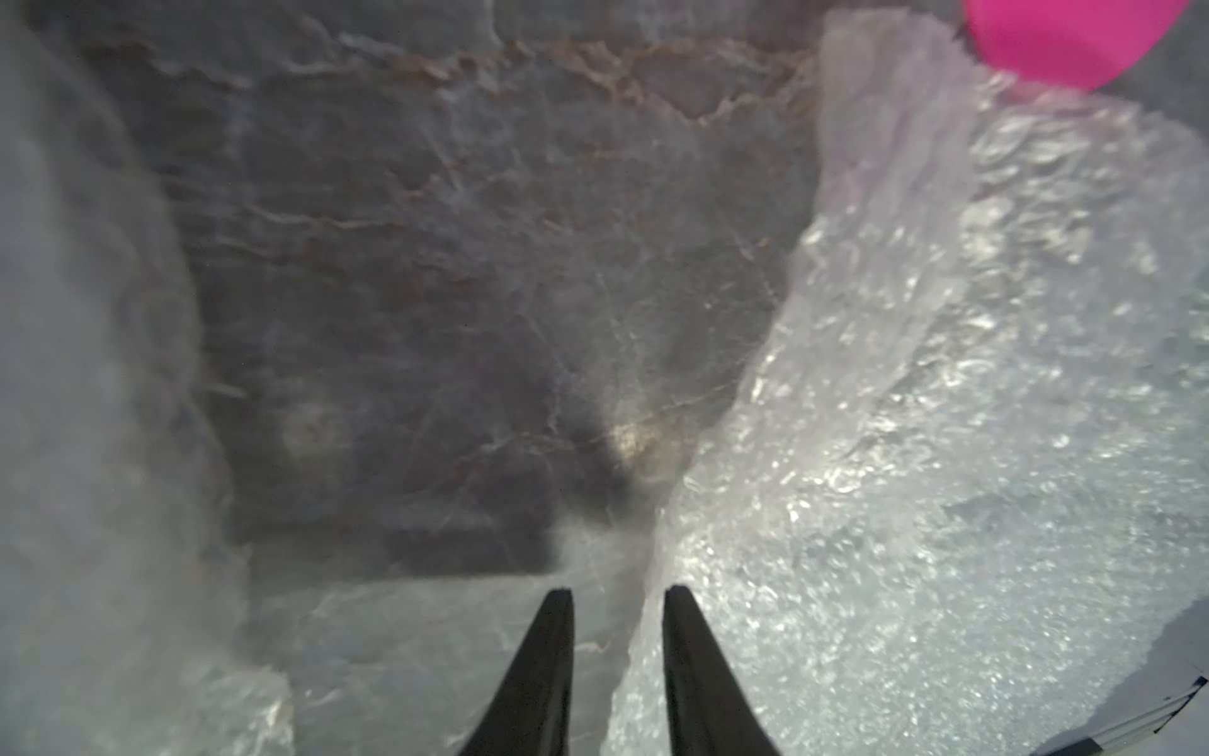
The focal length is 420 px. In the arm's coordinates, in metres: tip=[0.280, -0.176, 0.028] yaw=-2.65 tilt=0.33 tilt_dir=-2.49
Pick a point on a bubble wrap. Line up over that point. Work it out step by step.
Bubble wrap: pixel (934, 526)
Going straight down, the gripper lands at: (592, 567)
Error right in the picture ≈ 0.117 m
Error up in the picture ≈ -0.017 m, ignoring height (the point only appears above the landing spot because of the viewpoint)
Picture right, in the arm's axes = (cos(yaw), sin(yaw)) = (cos(-2.65), sin(-2.65)) = (-0.882, -0.472)
Picture up, in the arm's axes = (-sin(yaw), cos(yaw)) = (0.472, -0.882)
Move = error right × picture right + error up × picture up = 0.117 × (-0.882, -0.472) + (-0.017) × (0.472, -0.882) = (-0.111, -0.040) m
Target = tip + move = (0.280, -0.176) + (-0.111, -0.040) = (0.169, -0.216) m
Distance to move = √((-0.111)² + (-0.040)²) = 0.118 m
Lined up before moving (within 0.02 m)? 0.118 ≥ 0.02, so no
